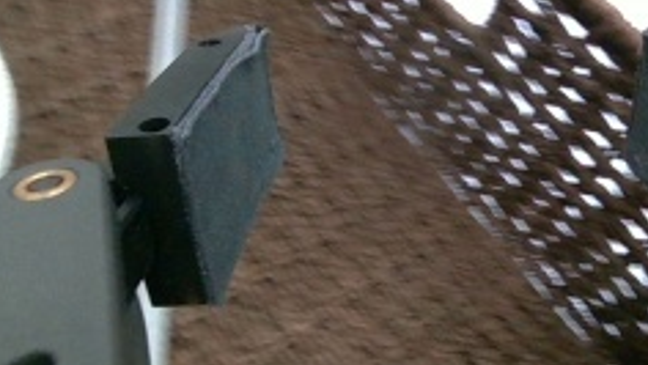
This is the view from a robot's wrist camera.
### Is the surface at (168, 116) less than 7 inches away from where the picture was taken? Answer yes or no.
yes

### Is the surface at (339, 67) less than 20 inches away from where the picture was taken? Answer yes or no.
yes

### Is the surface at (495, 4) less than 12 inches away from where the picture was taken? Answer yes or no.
yes

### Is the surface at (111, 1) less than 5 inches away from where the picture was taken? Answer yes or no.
no

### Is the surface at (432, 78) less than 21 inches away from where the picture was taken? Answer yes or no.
yes

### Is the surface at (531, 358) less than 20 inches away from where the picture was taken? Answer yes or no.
yes

